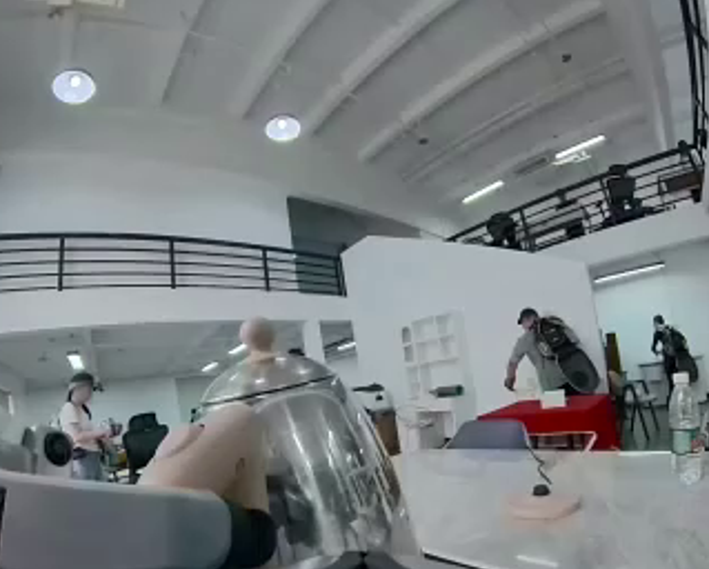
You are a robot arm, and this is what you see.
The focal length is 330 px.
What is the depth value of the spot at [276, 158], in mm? 6253 mm.
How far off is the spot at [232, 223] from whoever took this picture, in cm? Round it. 536 cm.
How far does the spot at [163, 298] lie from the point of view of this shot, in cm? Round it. 425 cm.
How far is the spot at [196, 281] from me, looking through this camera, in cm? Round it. 468 cm.
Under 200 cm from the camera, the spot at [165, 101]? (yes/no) No.
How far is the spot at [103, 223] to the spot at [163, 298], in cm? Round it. 143 cm.
